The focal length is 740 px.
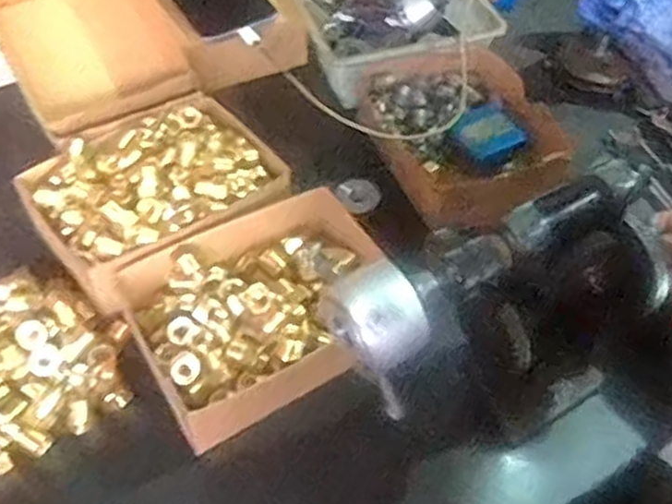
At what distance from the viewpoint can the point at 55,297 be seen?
0.53 metres

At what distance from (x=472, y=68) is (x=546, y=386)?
308 millimetres

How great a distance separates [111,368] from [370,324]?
0.758 ft

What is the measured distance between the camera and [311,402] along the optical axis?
0.48m

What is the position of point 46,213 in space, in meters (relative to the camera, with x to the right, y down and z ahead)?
(-0.199, -0.029, 0.554)

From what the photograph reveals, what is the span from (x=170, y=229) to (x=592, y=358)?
0.31m

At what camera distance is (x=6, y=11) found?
635 mm

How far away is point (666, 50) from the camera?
2.142ft

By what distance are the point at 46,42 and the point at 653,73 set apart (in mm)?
545

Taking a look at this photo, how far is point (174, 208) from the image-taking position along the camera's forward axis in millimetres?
535

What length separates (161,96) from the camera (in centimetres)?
62.1

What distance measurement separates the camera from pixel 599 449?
483 mm

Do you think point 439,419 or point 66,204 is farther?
point 66,204

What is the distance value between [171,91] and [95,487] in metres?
0.31

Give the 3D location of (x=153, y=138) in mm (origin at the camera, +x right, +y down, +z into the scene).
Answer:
(-128, -83, 550)

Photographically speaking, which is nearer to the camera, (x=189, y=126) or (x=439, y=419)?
(x=439, y=419)

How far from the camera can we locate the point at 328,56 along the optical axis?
63.6 cm

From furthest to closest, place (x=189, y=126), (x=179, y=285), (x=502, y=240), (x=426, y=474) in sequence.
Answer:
1. (x=189, y=126)
2. (x=179, y=285)
3. (x=426, y=474)
4. (x=502, y=240)

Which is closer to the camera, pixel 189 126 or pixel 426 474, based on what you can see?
pixel 426 474

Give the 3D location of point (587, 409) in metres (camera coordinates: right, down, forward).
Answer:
(0.171, 0.106, 0.493)

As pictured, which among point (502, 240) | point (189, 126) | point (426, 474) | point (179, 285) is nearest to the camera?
point (502, 240)

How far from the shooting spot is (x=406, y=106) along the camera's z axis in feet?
2.10

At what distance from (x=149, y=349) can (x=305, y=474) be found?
0.13m
